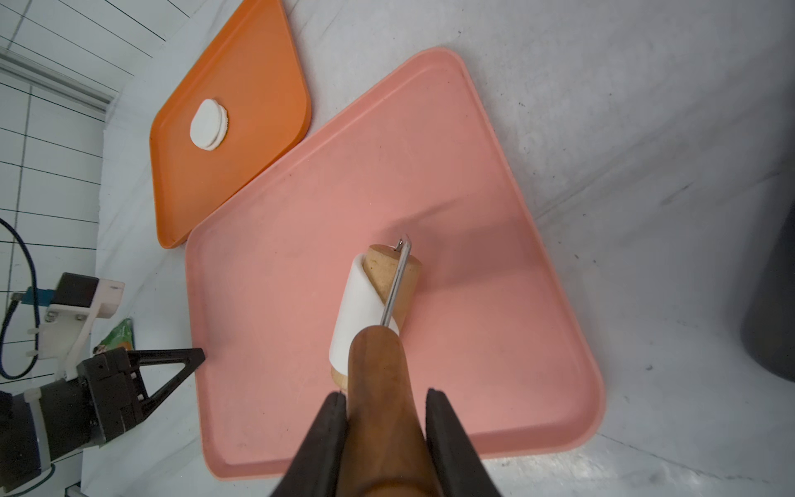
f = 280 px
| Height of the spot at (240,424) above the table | 0.0 cm. |
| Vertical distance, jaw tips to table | 11.4 cm. |
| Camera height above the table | 20.3 cm. |
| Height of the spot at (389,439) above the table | 14.2 cm. |
